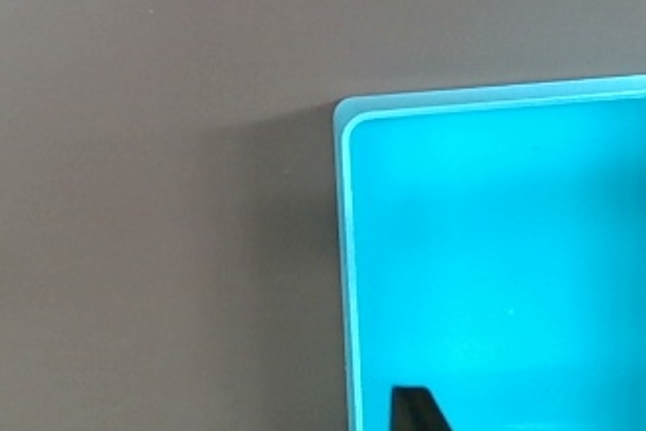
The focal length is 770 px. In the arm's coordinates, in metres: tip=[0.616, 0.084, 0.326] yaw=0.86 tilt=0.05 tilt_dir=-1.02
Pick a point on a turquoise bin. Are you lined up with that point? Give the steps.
Turquoise bin: at (570, 254)
Spot straight below the gripper: (209, 132)
Offset right in the picture ~ 0.240 m
Offset up in the picture ~ -0.085 m
Picture right, in the arm's axes = (cos(yaw), sin(yaw)) = (cos(0.86), sin(0.86)) = (0.652, 0.758)
Picture up, in the arm's axes = (-sin(yaw), cos(yaw)) = (-0.758, 0.652)
Move = offset right * picture right + offset up * picture up = 0.240 * (0.652, 0.758) + (-0.085) * (-0.758, 0.652) = (0.221, 0.127) m
Target = tip + move = (0.616, 0.084) + (0.221, 0.127) = (0.837, 0.211) m
Length of the move = sqrt(0.221**2 + 0.127**2) = 0.255 m
Lined up (within 0.02 m)? 0.255 >= 0.02, so no
